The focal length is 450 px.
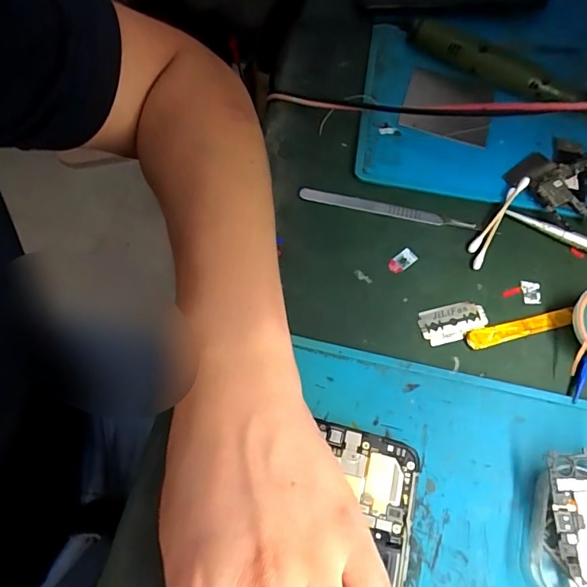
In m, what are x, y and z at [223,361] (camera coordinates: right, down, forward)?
(-0.030, 0.029, 0.193)

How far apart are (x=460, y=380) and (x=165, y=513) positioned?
170 millimetres

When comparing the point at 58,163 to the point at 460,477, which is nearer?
the point at 460,477

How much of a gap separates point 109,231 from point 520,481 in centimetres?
109.0

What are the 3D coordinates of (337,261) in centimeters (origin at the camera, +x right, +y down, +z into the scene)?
(2.8, -2.0, 28.8)

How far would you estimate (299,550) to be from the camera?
0.538 ft

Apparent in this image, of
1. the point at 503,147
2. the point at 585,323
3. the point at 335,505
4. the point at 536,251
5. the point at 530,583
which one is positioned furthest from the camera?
the point at 503,147

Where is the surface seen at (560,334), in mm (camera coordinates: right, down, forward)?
(163, 25, 274)

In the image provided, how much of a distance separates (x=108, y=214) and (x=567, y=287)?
1.080 m

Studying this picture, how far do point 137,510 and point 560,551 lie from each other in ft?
0.666

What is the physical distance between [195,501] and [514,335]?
0.206 meters

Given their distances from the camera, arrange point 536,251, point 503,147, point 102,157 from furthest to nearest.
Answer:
point 102,157, point 503,147, point 536,251

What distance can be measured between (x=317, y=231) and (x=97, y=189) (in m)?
1.024

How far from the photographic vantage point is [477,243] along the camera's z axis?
0.295 m

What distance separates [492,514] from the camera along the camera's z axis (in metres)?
0.228

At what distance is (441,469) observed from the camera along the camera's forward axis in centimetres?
23.5

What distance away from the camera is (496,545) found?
22.2 cm

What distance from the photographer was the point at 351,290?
283 mm

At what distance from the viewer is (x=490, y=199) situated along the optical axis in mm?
311

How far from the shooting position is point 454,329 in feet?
0.891

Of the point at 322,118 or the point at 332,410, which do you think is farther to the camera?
the point at 322,118

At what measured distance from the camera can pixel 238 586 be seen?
6.08 inches

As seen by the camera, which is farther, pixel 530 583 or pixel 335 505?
pixel 530 583
